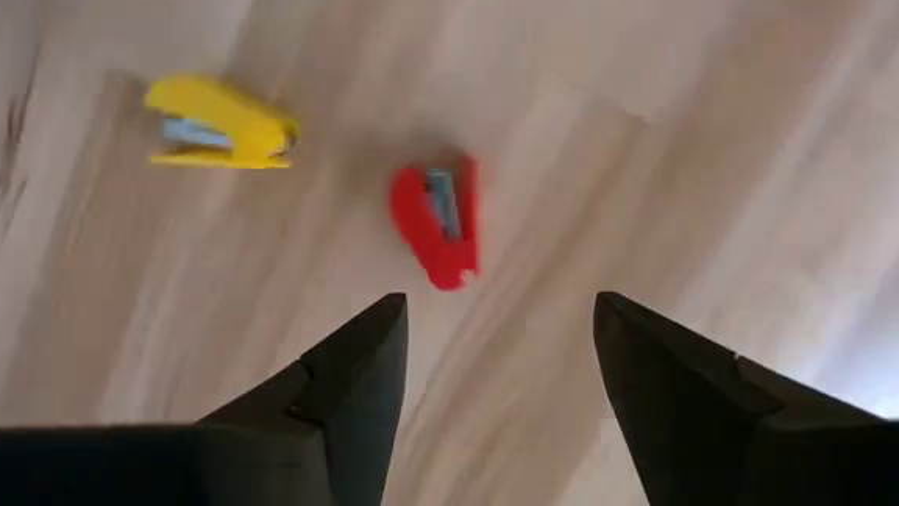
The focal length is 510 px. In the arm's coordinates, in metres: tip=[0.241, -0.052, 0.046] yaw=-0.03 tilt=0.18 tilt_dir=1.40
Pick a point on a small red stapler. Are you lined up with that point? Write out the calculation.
Small red stapler: pixel (439, 225)
Where the gripper would land: (486, 258)
Gap right in the image: about -0.014 m
Gap up in the image: about 0.012 m
Image right, in the arm's axes = (cos(yaw), sin(yaw)) = (cos(-0.03), sin(-0.03)) = (1.000, -0.030)
Image up, in the arm's axes = (-sin(yaw), cos(yaw)) = (0.030, 1.000)
Move = gap right * image right + gap up * image up = -0.014 * (1.000, -0.030) + 0.012 * (0.030, 1.000) = (-0.014, 0.012) m
New position = tip + move = (0.241, -0.052) + (-0.014, 0.012) = (0.227, -0.040) m
Distance to move = sqrt((-0.014)^2 + 0.012^2) = 0.018 m
Lined up (within 0.02 m)? 0.018 < 0.02, so yes
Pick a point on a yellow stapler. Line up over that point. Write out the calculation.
Yellow stapler: pixel (220, 122)
Where the gripper would land: (486, 258)
Gap right in the image: about -0.073 m
Gap up in the image: about 0.041 m
Image right, in the arm's axes = (cos(yaw), sin(yaw)) = (cos(-0.03), sin(-0.03)) = (1.000, -0.030)
Image up, in the arm's axes = (-sin(yaw), cos(yaw)) = (0.030, 1.000)
Move = gap right * image right + gap up * image up = -0.073 * (1.000, -0.030) + 0.041 * (0.030, 1.000) = (-0.072, 0.043) m
New position = tip + move = (0.241, -0.052) + (-0.072, 0.043) = (0.169, -0.009) m
Distance to move = sqrt((-0.072)^2 + 0.043^2) = 0.084 m
Lined up before moving (within 0.02 m)? 0.084 >= 0.02, so no
